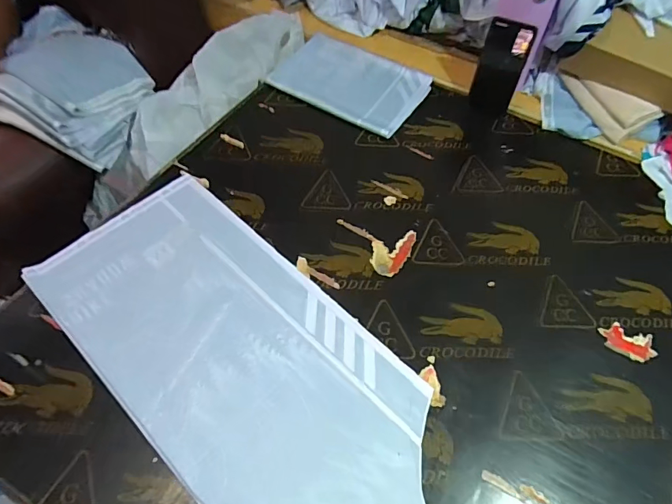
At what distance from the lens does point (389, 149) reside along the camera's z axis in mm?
757

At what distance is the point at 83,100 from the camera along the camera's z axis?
2.716ft

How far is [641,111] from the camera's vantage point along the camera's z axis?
0.713 meters

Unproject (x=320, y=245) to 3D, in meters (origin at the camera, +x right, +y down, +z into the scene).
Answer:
(-0.021, -0.009, 0.654)

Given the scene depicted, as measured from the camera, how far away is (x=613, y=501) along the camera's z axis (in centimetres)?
46.3

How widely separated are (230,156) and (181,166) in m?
0.081

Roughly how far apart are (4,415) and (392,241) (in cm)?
52.2

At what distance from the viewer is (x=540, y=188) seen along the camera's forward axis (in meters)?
0.713

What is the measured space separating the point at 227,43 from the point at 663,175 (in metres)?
0.843

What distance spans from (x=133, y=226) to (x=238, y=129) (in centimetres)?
25.1

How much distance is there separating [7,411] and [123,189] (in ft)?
1.733

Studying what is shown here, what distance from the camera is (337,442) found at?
1.660 ft

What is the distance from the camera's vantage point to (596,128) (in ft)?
2.508

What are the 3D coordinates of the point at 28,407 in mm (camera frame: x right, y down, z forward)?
(-354, 180, 526)

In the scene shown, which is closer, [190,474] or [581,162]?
[190,474]

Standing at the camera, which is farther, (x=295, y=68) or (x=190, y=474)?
(x=295, y=68)

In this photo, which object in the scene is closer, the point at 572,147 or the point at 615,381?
the point at 615,381

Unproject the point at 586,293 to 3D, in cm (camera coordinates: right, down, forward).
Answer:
(36.6, 6.1, 60.9)

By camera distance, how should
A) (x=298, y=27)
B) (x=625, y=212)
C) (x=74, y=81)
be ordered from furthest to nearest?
(x=298, y=27) → (x=74, y=81) → (x=625, y=212)

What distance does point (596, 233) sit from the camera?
666mm

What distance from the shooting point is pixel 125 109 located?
2.900 feet

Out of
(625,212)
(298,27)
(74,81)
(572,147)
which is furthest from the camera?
(298,27)

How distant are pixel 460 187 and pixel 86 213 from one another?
0.825 m
